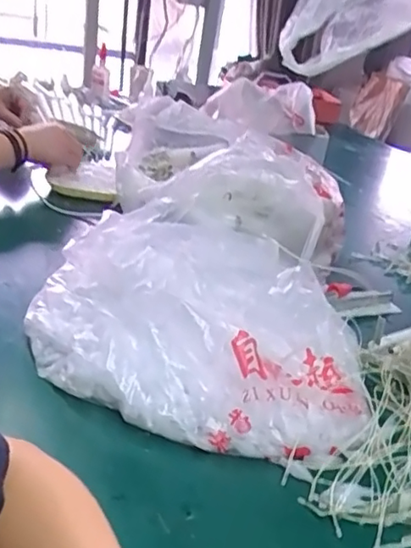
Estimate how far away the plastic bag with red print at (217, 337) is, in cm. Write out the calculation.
Opposite edges: (28, 306), (370, 411)
Physical span ~ 33.8 cm
Span in pixels = sqrt((370 - 28)**2 + (411 - 306)**2) = 358 px
Focal length ~ 600 px
Depth = focal length * physical span / span in pixels = 600 * 33.8 / 358 = 56.6 cm
